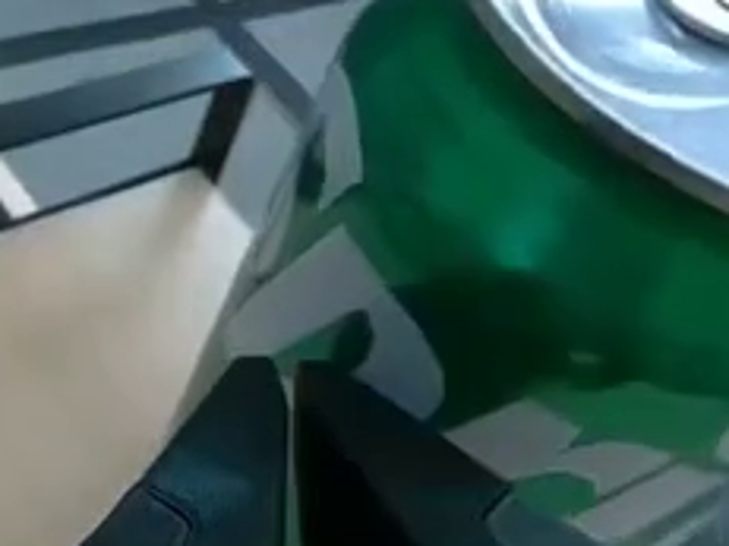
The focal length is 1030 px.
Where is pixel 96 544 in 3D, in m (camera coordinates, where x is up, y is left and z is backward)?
(-0.018, 0.018, -0.066)

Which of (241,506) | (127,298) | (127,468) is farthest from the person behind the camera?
(127,298)

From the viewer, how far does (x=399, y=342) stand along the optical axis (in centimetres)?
10.9

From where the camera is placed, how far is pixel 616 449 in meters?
0.106

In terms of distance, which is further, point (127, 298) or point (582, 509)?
point (127, 298)

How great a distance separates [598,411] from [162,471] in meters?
0.046

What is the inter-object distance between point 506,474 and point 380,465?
1.30 inches

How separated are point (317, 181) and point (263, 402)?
1.30 inches

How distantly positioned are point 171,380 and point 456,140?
0.380ft

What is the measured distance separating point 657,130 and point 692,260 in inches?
0.47

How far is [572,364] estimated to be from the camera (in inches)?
3.97

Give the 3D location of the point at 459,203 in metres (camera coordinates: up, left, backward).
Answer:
(0.007, -0.009, -0.102)

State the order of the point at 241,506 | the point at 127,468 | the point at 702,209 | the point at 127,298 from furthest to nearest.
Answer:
the point at 127,298
the point at 127,468
the point at 702,209
the point at 241,506

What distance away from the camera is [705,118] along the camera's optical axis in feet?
0.322

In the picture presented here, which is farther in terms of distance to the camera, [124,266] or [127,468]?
[124,266]

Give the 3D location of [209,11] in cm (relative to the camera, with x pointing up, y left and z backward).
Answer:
(52.0, 30.9, -200.8)

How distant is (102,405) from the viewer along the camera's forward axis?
193 millimetres

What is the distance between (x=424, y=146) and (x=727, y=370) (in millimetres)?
35

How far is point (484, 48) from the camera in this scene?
101 millimetres

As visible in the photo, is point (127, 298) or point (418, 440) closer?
point (418, 440)

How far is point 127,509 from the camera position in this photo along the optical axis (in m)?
0.071

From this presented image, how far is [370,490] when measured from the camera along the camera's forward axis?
3.03 inches

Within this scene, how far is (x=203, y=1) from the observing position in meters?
2.024
